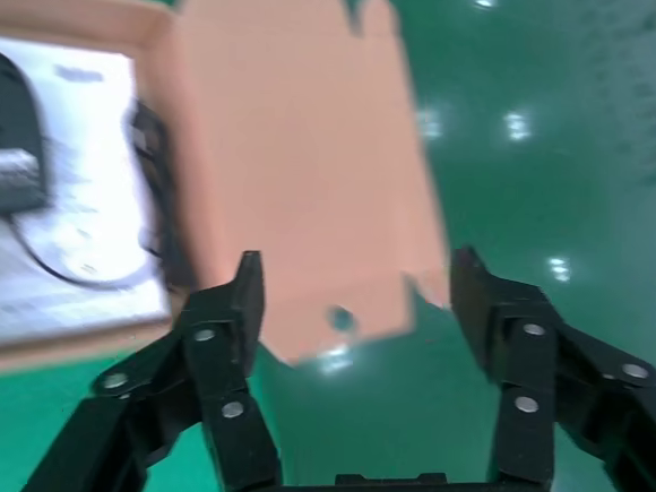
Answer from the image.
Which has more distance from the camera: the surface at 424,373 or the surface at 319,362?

surface at 424,373

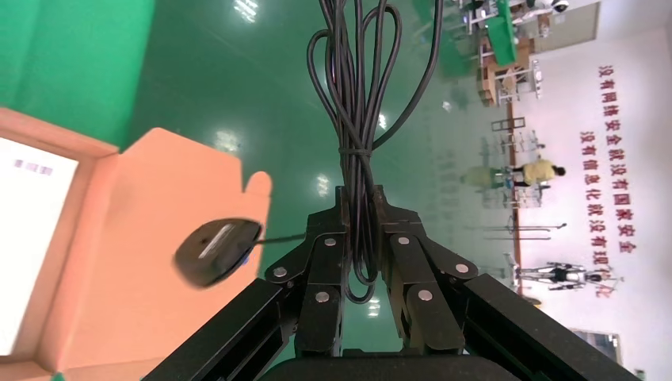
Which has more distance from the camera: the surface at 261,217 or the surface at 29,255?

surface at 261,217

